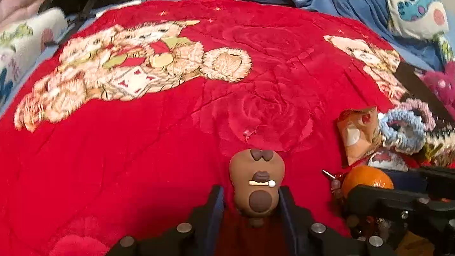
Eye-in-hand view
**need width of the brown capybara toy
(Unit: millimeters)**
26

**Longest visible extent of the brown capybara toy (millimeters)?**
44

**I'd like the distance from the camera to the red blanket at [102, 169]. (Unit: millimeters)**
109

